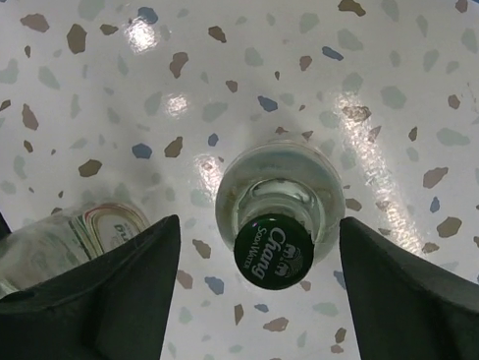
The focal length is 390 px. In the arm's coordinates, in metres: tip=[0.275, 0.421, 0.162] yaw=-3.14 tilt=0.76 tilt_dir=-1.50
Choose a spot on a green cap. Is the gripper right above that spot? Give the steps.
Green cap: pixel (275, 247)
Where the gripper would land: (258, 225)
Offset right in the image ~ 0.007 m
Offset up in the image ~ -0.002 m
Image right, in the arm's axes = (cos(yaw), sin(yaw)) = (cos(-3.14), sin(-3.14)) = (-1.000, -0.002)
Image up, in the arm's axes = (-sin(yaw), cos(yaw)) = (0.002, -1.000)
Move = offset right * image right + offset up * image up = 0.007 * (-1.000, -0.002) + (-0.002) * (0.002, -1.000) = (-0.007, 0.002) m
Target = tip + move = (0.275, 0.421) + (-0.007, 0.002) = (0.268, 0.423) m
Length of the move = sqrt((-0.007)**2 + 0.002**2) = 0.007 m
Lined up (within 0.02 m)? 0.007 < 0.02, so yes
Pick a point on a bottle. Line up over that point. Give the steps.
Bottle: pixel (279, 203)
Where the gripper would land: (258, 225)
Offset right in the image ~ 0.008 m
Offset up in the image ~ 0.010 m
Image right, in the arm's axes = (cos(yaw), sin(yaw)) = (cos(-3.14), sin(-3.14)) = (-1.000, -0.002)
Image up, in the arm's axes = (-sin(yaw), cos(yaw)) = (0.002, -1.000)
Move = offset right * image right + offset up * image up = 0.008 * (-1.000, -0.002) + 0.010 * (0.002, -1.000) = (-0.008, -0.010) m
Target = tip + move = (0.275, 0.421) + (-0.008, -0.010) = (0.267, 0.411) m
Length of the move = sqrt((-0.008)**2 + (-0.010)**2) = 0.013 m
Lined up before the move (within 0.02 m)? 0.013 < 0.02, so yes
